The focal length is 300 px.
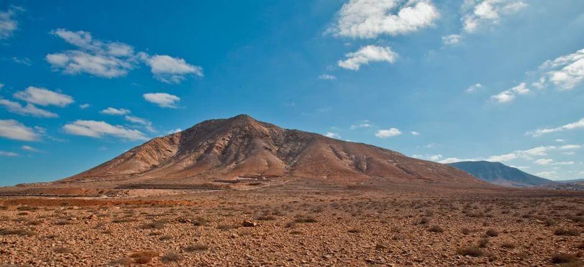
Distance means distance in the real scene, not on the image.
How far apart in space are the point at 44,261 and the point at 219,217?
1258 cm

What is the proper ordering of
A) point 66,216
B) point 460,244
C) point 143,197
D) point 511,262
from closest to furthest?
point 511,262, point 460,244, point 66,216, point 143,197

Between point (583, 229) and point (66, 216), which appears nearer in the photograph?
point (583, 229)

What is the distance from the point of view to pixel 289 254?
10383mm

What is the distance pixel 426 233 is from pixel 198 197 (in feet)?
121

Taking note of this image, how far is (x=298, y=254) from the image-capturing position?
411 inches

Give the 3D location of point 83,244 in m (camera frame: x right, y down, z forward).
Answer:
(-7.95, 4.25, 11.57)

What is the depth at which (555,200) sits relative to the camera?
34.8 m

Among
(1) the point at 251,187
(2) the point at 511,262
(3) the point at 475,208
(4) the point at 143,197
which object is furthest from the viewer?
(1) the point at 251,187

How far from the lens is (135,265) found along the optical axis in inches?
356

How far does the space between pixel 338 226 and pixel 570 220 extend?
46.7 ft

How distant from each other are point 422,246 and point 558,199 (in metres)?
37.5

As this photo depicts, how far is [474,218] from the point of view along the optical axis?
1991cm

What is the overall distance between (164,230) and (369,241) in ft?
32.3

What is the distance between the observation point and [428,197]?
139 feet

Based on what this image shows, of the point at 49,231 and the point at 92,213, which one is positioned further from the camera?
the point at 92,213

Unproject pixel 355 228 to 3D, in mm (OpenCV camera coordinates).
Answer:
(3323, 4944, 15828)

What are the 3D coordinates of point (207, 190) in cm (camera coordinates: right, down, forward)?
(-1859, 1246, 6650)

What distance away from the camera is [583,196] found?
1715 inches

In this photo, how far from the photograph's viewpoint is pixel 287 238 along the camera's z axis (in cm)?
1331

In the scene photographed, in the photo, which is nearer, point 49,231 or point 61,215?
point 49,231

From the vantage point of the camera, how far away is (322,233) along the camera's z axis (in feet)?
47.9

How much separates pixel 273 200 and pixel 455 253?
30.3m
